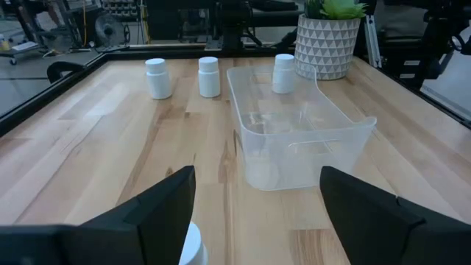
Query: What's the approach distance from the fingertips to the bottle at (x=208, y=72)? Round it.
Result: Around 15 inches forward.
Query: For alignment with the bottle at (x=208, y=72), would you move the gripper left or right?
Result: Left for the bottle at (x=208, y=72).
